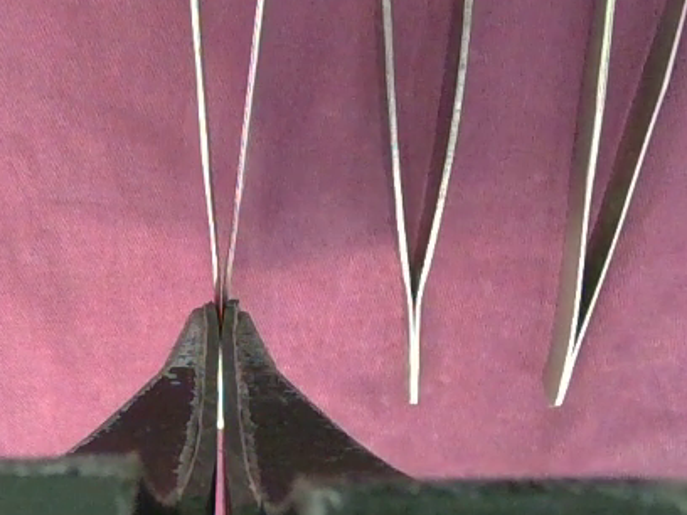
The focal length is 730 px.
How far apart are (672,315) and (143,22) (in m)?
0.139

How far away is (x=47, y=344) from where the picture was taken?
16.7 centimetres

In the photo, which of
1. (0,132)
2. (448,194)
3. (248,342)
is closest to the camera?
(248,342)

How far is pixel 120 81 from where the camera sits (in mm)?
142

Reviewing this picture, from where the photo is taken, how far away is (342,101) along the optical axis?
0.494ft

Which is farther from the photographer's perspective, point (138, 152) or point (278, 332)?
point (278, 332)

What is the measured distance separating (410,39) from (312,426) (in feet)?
0.290

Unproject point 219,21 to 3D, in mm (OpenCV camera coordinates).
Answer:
(-24, -46, 140)

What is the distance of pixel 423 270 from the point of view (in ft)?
0.557

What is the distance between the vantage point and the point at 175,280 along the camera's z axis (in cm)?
16.4

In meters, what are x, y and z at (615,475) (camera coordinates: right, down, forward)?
(0.071, 0.058, 0.208)

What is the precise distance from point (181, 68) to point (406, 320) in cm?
7.9

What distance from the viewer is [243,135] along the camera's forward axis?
15.1cm

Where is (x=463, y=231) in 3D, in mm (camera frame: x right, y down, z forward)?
(26, -6, 168)

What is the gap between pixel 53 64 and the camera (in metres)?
0.138

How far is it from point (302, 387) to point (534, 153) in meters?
0.077

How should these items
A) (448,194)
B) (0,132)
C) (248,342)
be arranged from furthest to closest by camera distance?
(448,194), (0,132), (248,342)

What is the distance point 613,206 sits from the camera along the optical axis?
0.169 metres

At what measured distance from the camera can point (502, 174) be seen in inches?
6.41

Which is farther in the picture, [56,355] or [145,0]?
[56,355]

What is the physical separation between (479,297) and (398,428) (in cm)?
4.2

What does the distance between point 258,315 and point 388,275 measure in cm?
3.1
